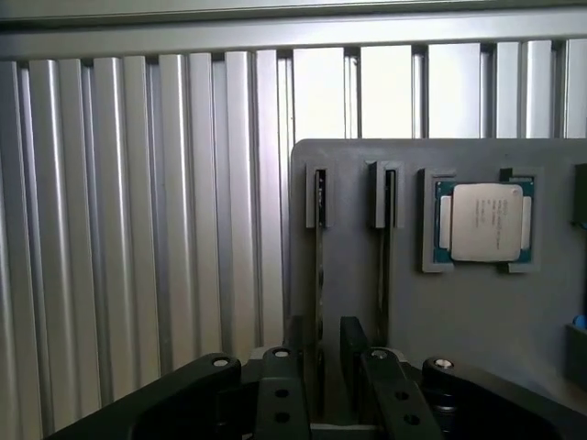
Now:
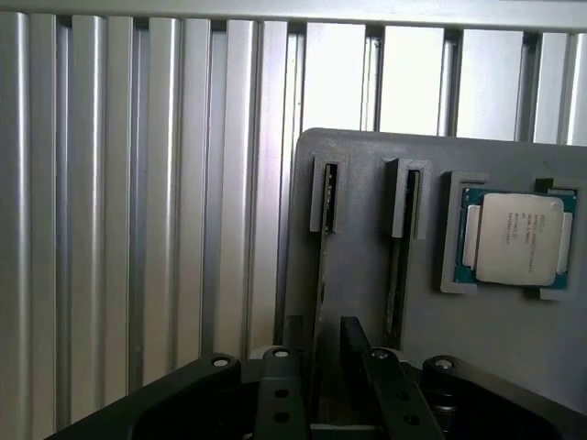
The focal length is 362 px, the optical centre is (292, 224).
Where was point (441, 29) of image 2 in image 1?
[409, 46]
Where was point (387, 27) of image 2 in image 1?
[362, 48]
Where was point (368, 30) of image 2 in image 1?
[346, 51]
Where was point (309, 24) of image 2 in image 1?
[295, 50]
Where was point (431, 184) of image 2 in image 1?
[407, 181]
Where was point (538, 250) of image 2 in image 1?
[504, 230]
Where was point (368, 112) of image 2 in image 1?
[351, 120]
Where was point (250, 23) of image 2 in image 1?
[245, 53]
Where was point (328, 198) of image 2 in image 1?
[320, 199]
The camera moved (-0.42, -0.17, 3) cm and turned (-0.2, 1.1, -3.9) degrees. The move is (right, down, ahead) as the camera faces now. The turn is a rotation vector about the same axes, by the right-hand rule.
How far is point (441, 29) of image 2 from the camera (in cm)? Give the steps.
Same point in image 1: (409, 46)
Lens distortion: small
Without the rotation = (409, 46) rotated by (0.2, -1.1, 3.9) degrees = (413, 54)
Disparity in x = 413 - 441 = -28 px
Pixels from centre = 413 - 292 = 121 px
Depth = (focal length × move right - pixels from centre × move ahead) / disparity = (362 × (-0.42) - 121 × 3) / (-28) = (-152.04 - 363) / (-28) = -515.04 / (-28) = 18.4 cm
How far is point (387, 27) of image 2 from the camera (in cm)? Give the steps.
Same point in image 1: (362, 48)
Lens distortion: small
Without the rotation = (362, 48) rotated by (0.2, -1.1, 3.9) degrees = (367, 52)
Disparity in y = 52 - 27 = 25 px
Pixels from centre = 52 - 224 = -172 px
Depth = (focal length × move down - pixels from centre × move ahead) / disparity = (362 × (-0.17) - (-172) × 3) / 25 = (-61.54 - (-516)) / 25 = 454.46 / 25 = 18.2 cm
